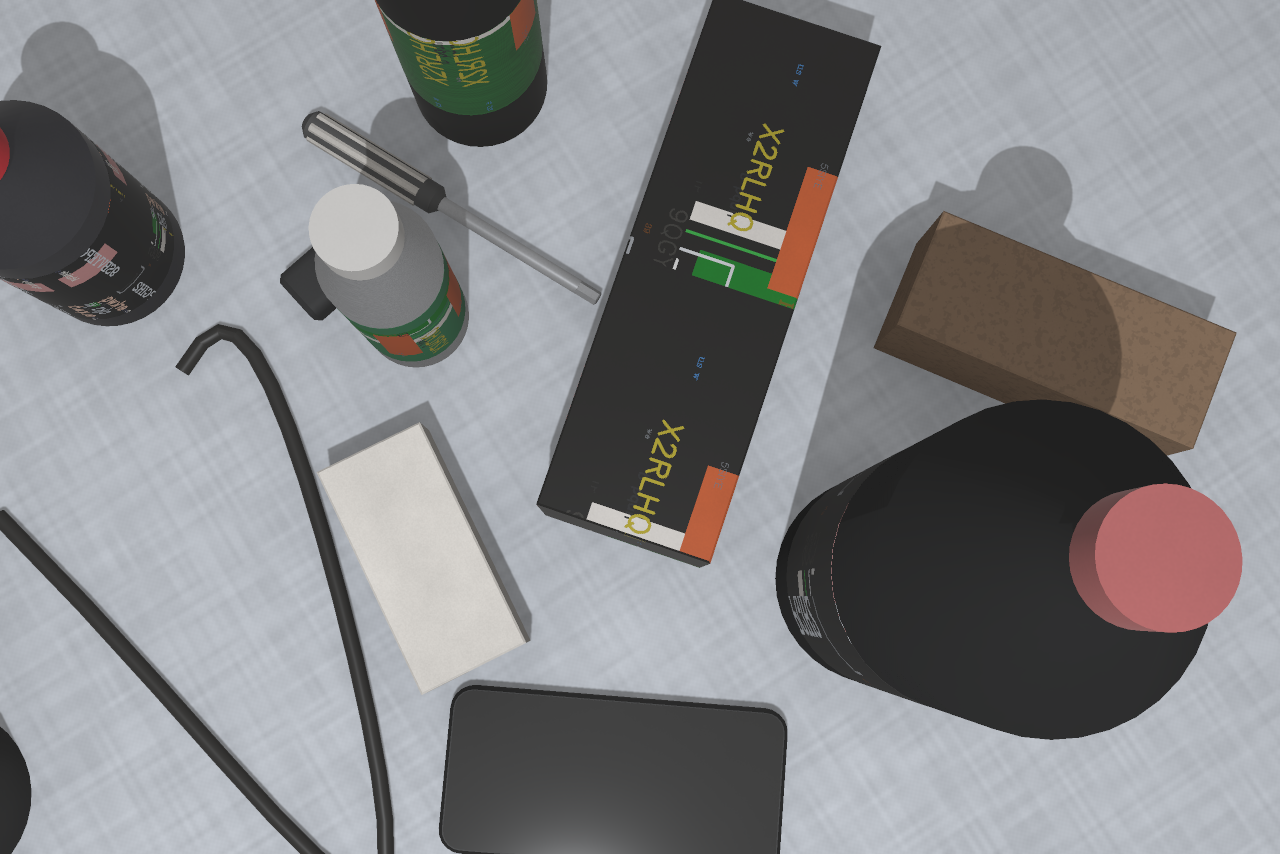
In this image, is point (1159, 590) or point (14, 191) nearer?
point (1159, 590)

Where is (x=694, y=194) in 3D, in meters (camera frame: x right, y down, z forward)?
(0.021, -0.091, 0.530)

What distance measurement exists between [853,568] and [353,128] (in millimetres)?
336

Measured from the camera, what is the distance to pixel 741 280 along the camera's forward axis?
0.53 meters

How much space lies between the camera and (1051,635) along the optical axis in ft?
1.00

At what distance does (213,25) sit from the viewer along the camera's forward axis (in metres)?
0.61

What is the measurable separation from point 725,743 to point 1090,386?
208 millimetres

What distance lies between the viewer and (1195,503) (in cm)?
27.4

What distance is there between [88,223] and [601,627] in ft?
0.85

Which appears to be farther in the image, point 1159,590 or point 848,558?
point 848,558

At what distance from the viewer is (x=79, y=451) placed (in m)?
0.58

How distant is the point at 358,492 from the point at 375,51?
0.20 metres

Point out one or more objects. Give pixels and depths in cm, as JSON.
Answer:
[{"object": "bottle", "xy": [387, 275], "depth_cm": 46.9}, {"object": "box", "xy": [1052, 333], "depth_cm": 54.2}]

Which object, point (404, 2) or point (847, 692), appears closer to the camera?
point (404, 2)

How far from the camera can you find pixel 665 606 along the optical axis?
578 millimetres

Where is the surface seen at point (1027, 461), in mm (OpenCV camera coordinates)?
(93, 8, 323)

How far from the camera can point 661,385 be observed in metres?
0.52

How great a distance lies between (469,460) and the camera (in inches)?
23.04
